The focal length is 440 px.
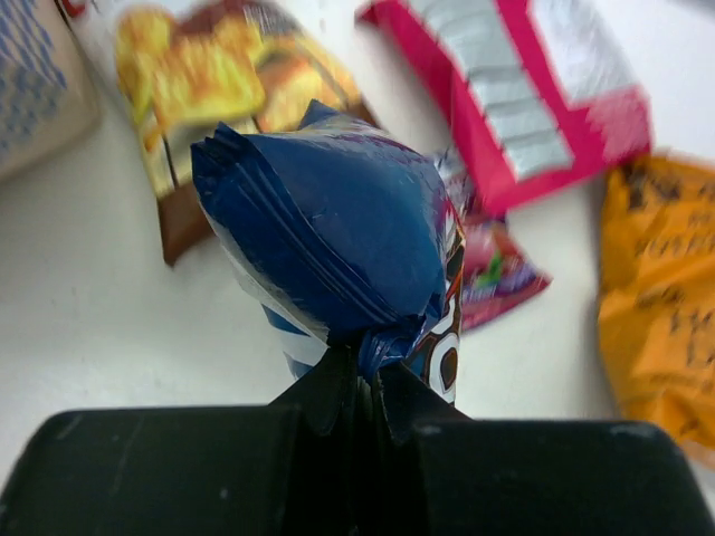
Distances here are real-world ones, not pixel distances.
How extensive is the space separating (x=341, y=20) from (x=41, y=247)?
12.60 inches

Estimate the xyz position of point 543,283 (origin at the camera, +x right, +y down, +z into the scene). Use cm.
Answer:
(14.2, 0.6, 35.1)

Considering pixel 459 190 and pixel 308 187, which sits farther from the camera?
pixel 459 190

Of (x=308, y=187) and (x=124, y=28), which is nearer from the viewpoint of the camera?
(x=308, y=187)

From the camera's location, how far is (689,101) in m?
0.441

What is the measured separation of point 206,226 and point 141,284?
0.091 meters

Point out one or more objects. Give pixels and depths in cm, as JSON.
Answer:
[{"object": "blue-white packet", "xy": [336, 235], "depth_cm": 10.9}]

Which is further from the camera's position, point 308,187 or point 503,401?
point 503,401

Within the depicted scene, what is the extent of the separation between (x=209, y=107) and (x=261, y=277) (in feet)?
0.694

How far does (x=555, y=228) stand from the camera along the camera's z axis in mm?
391

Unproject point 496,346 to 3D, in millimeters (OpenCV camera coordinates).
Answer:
(108, 59, 363)

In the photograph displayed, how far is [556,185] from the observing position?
308 millimetres

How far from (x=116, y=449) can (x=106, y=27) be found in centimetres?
35.5

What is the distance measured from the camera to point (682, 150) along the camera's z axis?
1.403 feet

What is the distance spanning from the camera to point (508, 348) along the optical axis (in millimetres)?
364

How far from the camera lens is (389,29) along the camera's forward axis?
377mm

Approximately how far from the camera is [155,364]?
1.071 ft

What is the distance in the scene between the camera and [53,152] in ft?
1.129
